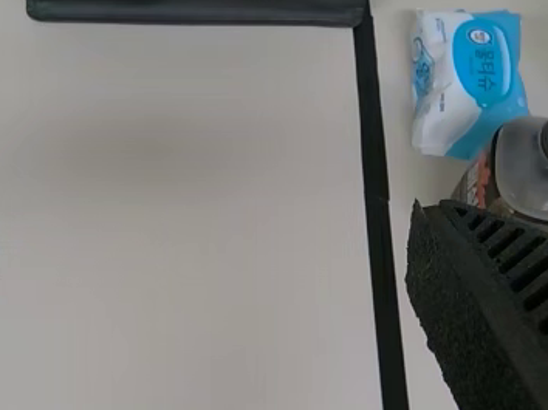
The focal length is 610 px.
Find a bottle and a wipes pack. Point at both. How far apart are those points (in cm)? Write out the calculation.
Bottle: at (541, 172), depth ≈ 33.5 cm
Wipes pack: at (468, 87), depth ≈ 45.7 cm
Gap across the image ≈ 6.6 cm
Depth gap = 45.7 − 33.5 = 12.2 cm
Distance = √(gap across the image² + depth gap²) = √(6.6² + 12.2²) = 13.9 cm
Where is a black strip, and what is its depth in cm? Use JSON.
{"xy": [369, 87], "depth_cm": 51.9}
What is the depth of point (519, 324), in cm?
7.8
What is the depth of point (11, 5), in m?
0.55
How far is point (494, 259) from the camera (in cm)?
9.3
